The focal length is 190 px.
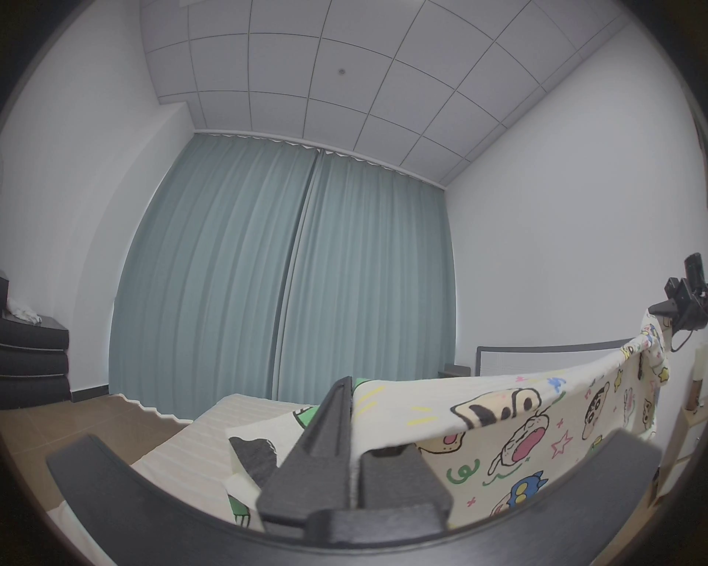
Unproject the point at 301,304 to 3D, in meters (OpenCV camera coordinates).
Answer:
(-0.413, 0.177, 1.489)

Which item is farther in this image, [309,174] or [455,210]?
[455,210]

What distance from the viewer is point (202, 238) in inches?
53.62

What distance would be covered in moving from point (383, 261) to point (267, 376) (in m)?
1.406

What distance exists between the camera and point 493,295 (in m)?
1.462

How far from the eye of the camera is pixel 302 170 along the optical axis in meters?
1.799

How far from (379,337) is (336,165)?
1.879 metres

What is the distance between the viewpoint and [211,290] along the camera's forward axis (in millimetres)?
1308

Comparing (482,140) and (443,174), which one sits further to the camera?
(443,174)

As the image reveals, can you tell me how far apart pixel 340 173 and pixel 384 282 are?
50.45 inches

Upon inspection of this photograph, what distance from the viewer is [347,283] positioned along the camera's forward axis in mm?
1651

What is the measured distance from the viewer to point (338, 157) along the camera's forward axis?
198.5 centimetres

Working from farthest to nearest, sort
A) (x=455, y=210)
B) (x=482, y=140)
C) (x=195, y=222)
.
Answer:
(x=455, y=210) > (x=482, y=140) > (x=195, y=222)

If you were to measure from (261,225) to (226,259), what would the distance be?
41.7 cm

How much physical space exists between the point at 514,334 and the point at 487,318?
324 mm

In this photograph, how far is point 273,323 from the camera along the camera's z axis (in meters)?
1.387

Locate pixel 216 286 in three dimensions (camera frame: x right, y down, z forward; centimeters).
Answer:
(-108.9, 2.7, 132.9)

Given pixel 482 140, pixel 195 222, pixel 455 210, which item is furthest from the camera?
pixel 455 210

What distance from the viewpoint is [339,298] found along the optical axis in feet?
5.246

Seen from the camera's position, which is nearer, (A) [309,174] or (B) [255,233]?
(B) [255,233]

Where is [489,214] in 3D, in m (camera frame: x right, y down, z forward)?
(1.357, -0.679, 1.579)

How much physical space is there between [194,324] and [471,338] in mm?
2441

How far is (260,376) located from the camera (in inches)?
50.03
